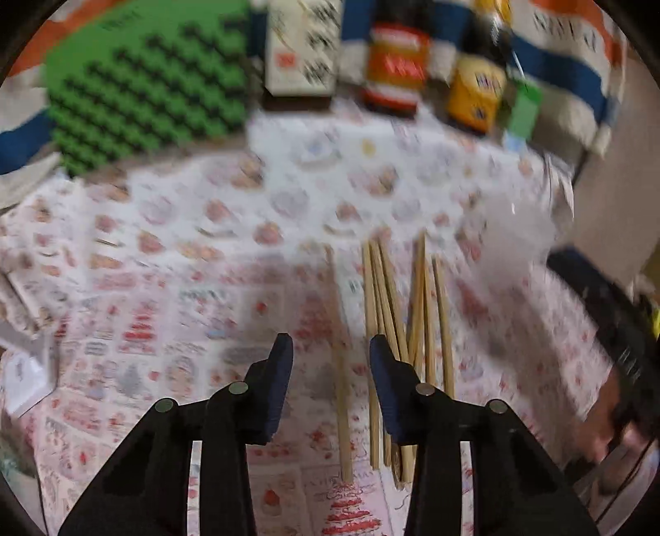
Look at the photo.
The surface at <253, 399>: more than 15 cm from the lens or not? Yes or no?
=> No
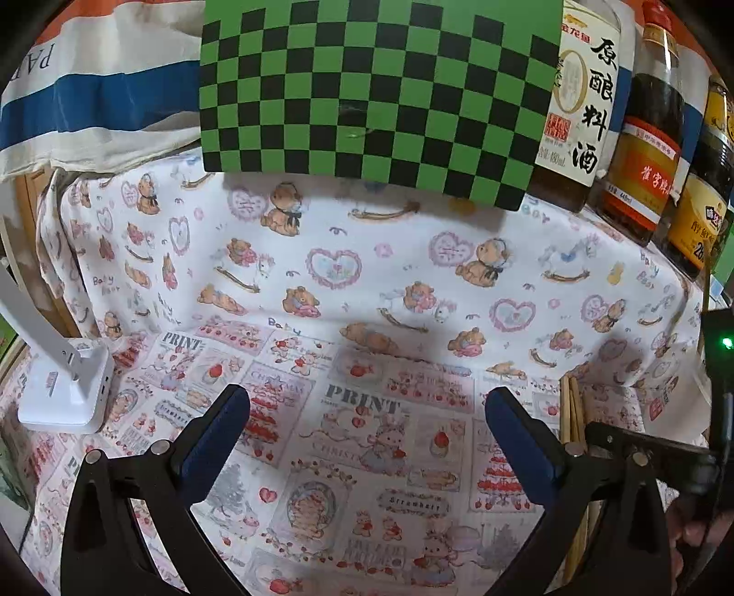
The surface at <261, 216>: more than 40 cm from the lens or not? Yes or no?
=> No
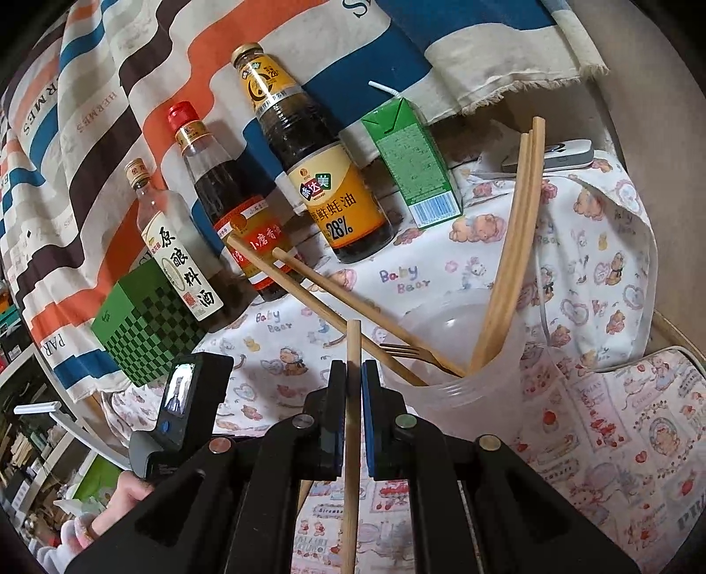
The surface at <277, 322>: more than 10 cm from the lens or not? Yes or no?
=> Yes
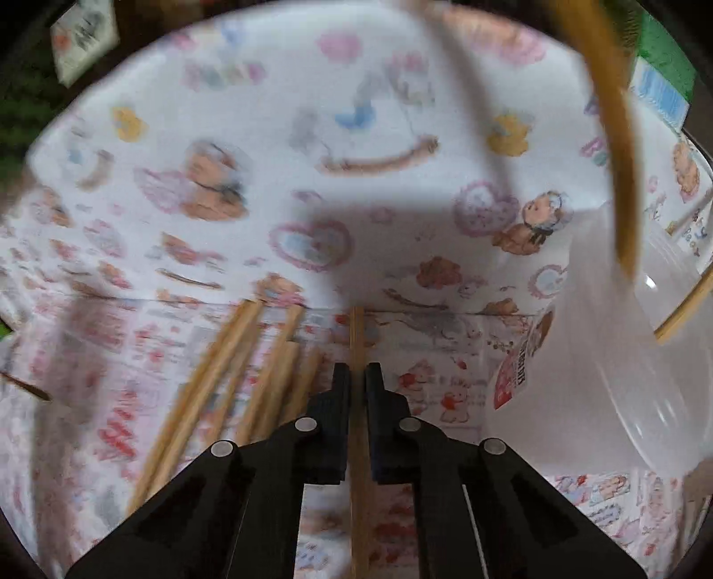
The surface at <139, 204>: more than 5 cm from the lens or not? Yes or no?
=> Yes
